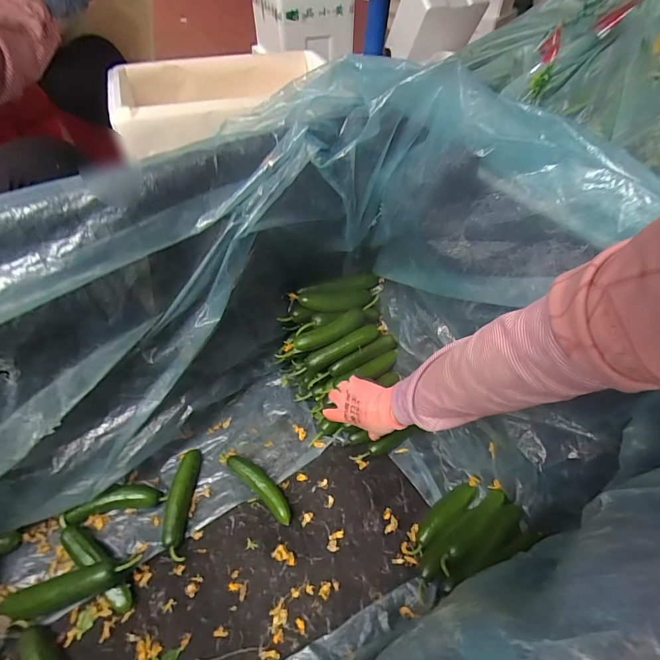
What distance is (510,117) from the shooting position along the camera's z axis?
0.381m

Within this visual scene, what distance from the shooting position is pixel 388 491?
657 mm

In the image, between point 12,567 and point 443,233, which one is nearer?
point 443,233

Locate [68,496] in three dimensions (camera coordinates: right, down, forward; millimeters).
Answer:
(-386, 246, 553)

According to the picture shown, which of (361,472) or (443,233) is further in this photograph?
(361,472)

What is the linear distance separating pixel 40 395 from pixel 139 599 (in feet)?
1.082

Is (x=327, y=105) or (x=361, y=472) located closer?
(x=327, y=105)

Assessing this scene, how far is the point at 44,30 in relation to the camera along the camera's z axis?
2.033ft

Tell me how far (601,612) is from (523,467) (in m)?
0.385

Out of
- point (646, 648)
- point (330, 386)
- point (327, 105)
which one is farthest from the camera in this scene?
point (330, 386)

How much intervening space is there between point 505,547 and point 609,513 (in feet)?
1.135

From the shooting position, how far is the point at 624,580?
0.634ft

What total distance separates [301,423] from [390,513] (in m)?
0.224

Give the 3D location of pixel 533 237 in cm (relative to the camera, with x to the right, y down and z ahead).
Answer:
(21.4, -9.7, 39.3)

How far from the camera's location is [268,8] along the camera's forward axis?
1.198 m

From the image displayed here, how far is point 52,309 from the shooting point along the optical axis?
43.7 centimetres

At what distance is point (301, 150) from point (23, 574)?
0.735 metres

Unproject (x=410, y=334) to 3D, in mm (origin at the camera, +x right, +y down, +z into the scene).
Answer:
(143, 8, 665)

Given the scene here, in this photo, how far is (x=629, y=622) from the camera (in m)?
0.176

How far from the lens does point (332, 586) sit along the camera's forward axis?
0.559 m

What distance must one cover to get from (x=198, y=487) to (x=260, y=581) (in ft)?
0.600

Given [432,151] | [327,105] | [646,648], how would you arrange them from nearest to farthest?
[646,648] < [432,151] < [327,105]

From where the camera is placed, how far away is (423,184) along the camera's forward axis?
1.389ft
